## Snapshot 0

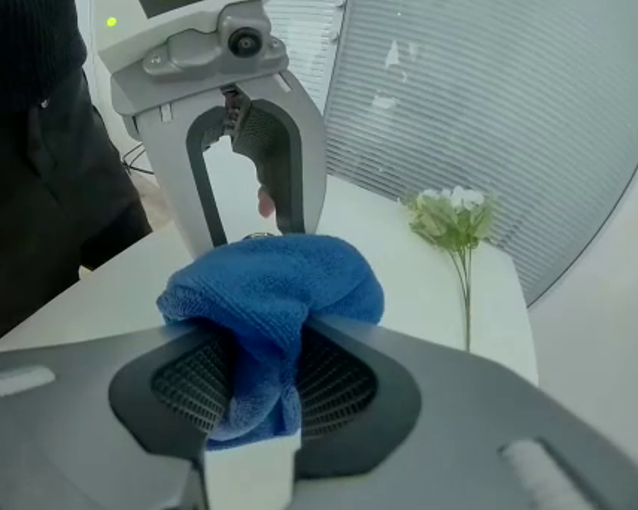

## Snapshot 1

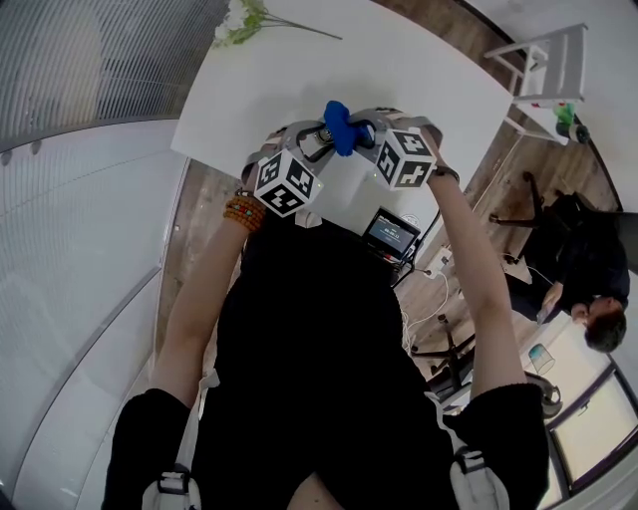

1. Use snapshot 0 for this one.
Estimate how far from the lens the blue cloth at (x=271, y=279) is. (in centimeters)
approx. 8.9 centimeters
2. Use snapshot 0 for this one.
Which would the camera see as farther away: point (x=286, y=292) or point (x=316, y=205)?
point (x=316, y=205)
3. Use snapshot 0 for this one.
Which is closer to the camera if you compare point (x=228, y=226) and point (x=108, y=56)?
point (x=108, y=56)
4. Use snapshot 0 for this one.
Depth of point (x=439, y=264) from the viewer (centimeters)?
approx. 37.3 centimeters
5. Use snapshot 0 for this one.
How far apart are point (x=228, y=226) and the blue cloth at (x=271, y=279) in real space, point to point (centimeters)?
approx. 26.4 centimeters
